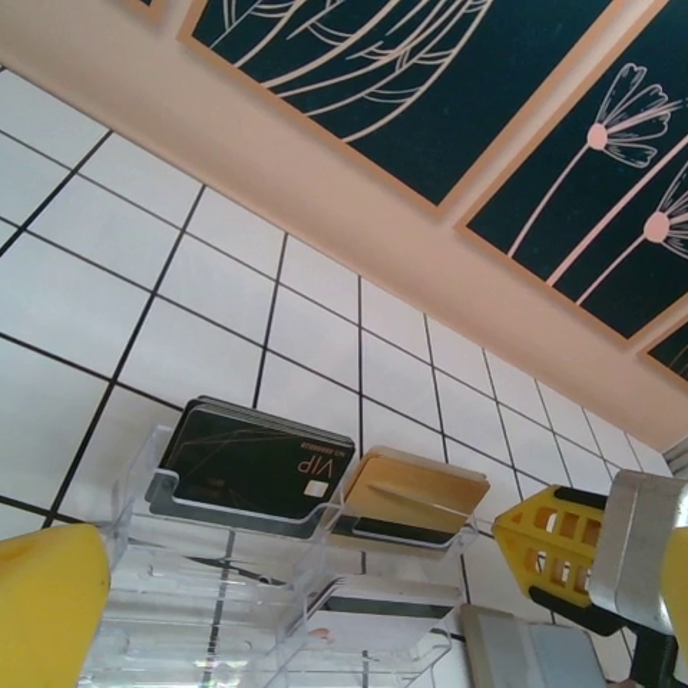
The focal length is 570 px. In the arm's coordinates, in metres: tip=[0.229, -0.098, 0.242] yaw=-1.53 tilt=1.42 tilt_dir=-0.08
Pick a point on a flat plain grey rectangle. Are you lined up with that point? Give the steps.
Flat plain grey rectangle: pixel (551, 654)
Spot straight below the gripper: below the picture
Offset right in the picture ≈ 0.329 m
Offset up in the picture ≈ 0.148 m
Picture right, in the arm's axes = (cos(yaw), sin(yaw)) = (cos(-1.53), sin(-1.53)) = (0.041, -0.999)
Picture up, in the arm's axes = (-sin(yaw), cos(yaw)) = (0.999, 0.041)
Move = offset right * picture right + offset up * picture up = 0.329 * (0.041, -0.999) + 0.148 * (0.999, 0.041) = (0.161, -0.323) m
Target = tip + move = (0.229, -0.098) + (0.161, -0.323) = (0.390, -0.421) m
Distance to move = sqrt(0.161^2 + (-0.323)^2) = 0.361 m
Lined up (within 0.02 m)? 0.361 >= 0.02, so no
